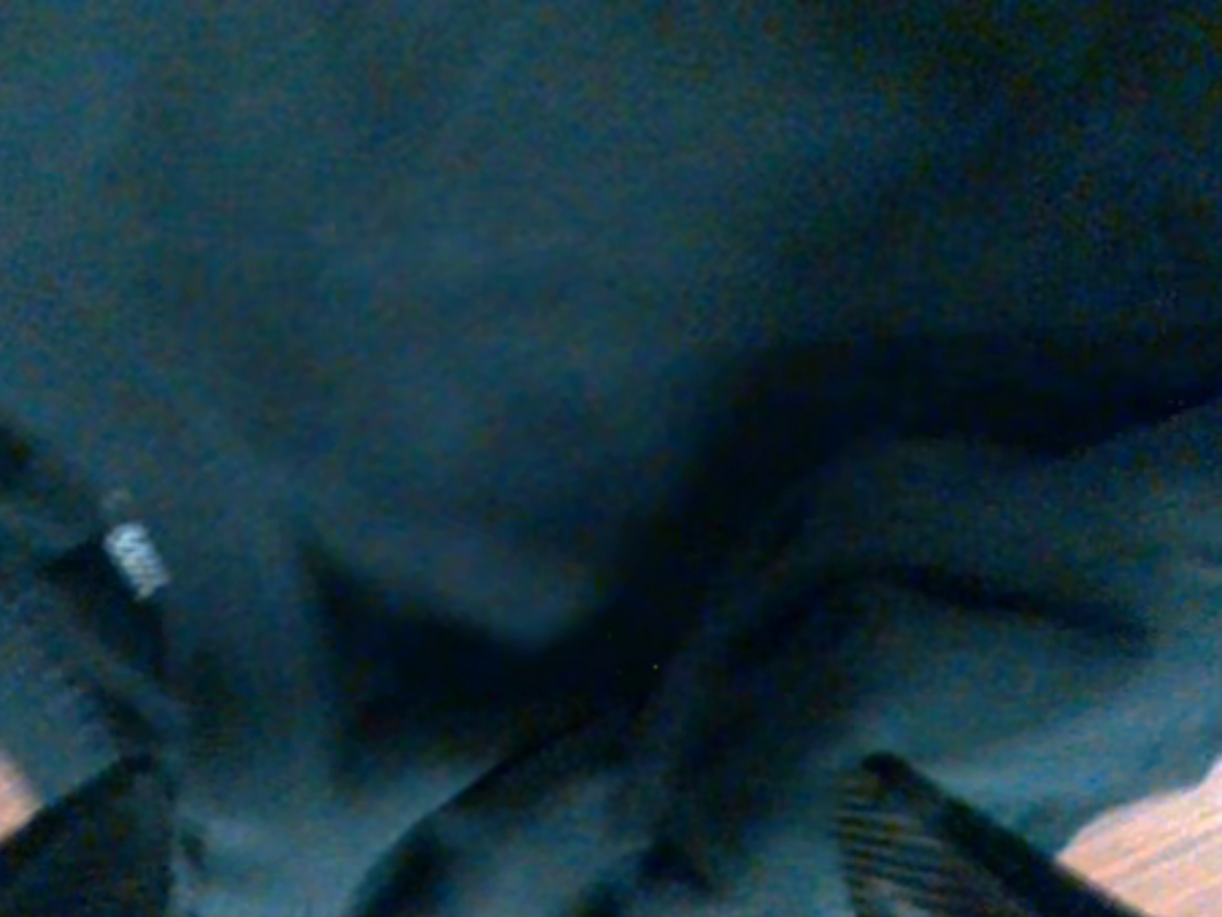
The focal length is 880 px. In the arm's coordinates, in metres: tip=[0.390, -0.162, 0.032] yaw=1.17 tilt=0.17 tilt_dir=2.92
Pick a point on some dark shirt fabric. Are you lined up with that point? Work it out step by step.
Dark shirt fabric: pixel (704, 382)
Going straight down, the gripper lands at: (512, 644)
Gap right in the image ≈ 0.025 m
Gap up in the image ≈ 0.040 m
Image right, in the arm's axes = (cos(yaw), sin(yaw)) = (cos(1.17), sin(1.17)) = (0.390, 0.921)
Image up, in the arm's axes = (-sin(yaw), cos(yaw)) = (-0.921, 0.390)
Move = gap right · image right + gap up · image up = 0.025 · (0.390, 0.921) + 0.040 · (-0.921, 0.390) = (-0.027, 0.039) m
Goal = tip + move = (0.390, -0.162) + (-0.027, 0.039) = (0.363, -0.123) m
Length of the move = √((-0.027)² + 0.039²) = 0.047 m
Lined up (within 0.02 m)? 0.047 ≥ 0.02, so no
